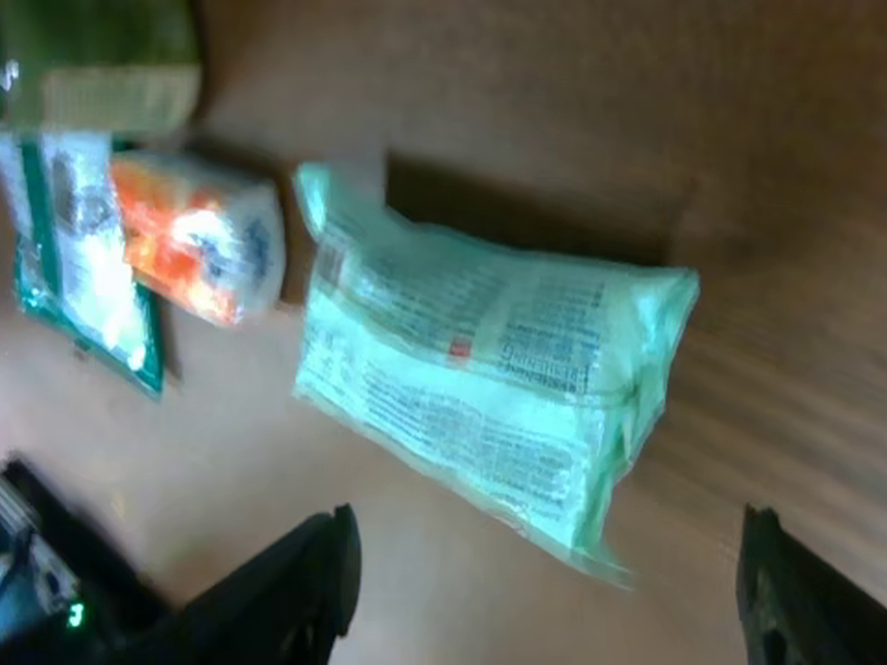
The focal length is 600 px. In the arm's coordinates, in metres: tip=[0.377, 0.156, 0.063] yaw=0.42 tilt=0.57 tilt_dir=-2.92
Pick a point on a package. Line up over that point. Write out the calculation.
Package: pixel (488, 350)
Where the gripper would land: (645, 435)
Gap right in the image ≈ -0.034 m
Gap up in the image ≈ 0.016 m
Image right, in the arm's axes = (cos(yaw), sin(yaw)) = (cos(0.42), sin(0.42)) = (0.913, 0.408)
Image up, in the arm's axes = (-sin(yaw), cos(yaw)) = (-0.408, 0.913)
Move = gap right * image right + gap up * image up = -0.034 * (0.913, 0.408) + 0.016 * (-0.408, 0.913) = (-0.038, 0.001) m
Goal = tip + move = (0.377, 0.156) + (-0.038, 0.001) = (0.339, 0.157) m
Length of the move = sqrt((-0.038)^2 + 0.001^2) = 0.038 m
Lined up to begin with (within 0.02 m)? 0.038 >= 0.02, so no
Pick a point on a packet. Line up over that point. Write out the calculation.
Packet: pixel (78, 292)
Where the gripper would land: (645, 435)
Gap right in the image ≈ -0.312 m
Gap up in the image ≈ -0.016 m (measured parallel to the ground, though from here the point appears above the landing spot)
Image right, in the arm's axes = (cos(yaw), sin(yaw)) = (cos(0.42), sin(0.42)) = (0.913, 0.408)
Image up, in the arm's axes = (-sin(yaw), cos(yaw)) = (-0.408, 0.913)
Move = gap right * image right + gap up * image up = -0.312 * (0.913, 0.408) + (-0.016) * (-0.408, 0.913) = (-0.278, -0.142) m
Goal = tip + move = (0.377, 0.156) + (-0.278, -0.142) = (0.099, 0.014) m
Length of the move = sqrt((-0.278)^2 + (-0.142)^2) = 0.312 m
Lined up to begin with (within 0.02 m)? 0.312 >= 0.02, so no
